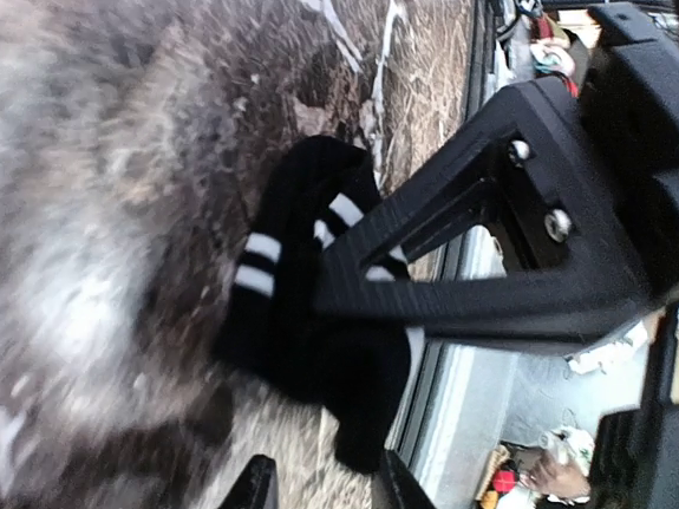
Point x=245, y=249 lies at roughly 96 millimeters from the camera.
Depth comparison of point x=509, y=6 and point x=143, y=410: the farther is point x=509, y=6.
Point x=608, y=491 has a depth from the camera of 79 millimeters.
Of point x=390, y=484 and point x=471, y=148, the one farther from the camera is point x=471, y=148.
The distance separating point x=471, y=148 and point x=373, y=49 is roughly 67 millimeters.
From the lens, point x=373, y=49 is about 141 millimeters away.
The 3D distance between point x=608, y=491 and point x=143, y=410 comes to 118 millimeters.
